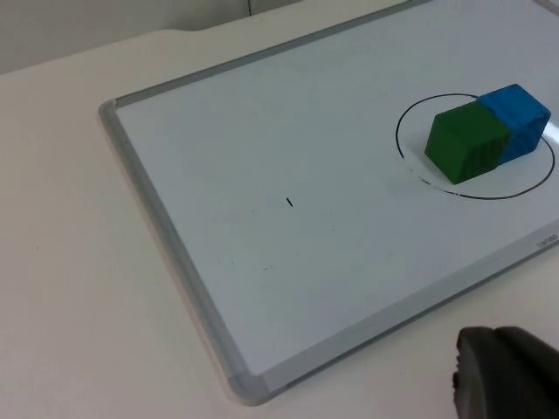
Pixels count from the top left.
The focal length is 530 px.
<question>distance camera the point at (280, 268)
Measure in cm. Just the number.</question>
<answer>46.1</answer>
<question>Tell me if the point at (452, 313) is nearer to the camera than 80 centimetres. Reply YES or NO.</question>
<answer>YES</answer>
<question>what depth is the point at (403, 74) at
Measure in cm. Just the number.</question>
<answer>63.3</answer>
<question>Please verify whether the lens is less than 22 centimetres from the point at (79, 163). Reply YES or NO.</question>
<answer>NO</answer>
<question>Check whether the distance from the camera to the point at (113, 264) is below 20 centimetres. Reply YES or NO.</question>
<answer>NO</answer>
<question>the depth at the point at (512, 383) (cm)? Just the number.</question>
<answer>9.1</answer>
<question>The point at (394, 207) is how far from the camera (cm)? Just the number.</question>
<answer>50.1</answer>
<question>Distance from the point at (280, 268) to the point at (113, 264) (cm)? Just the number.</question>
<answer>14.8</answer>
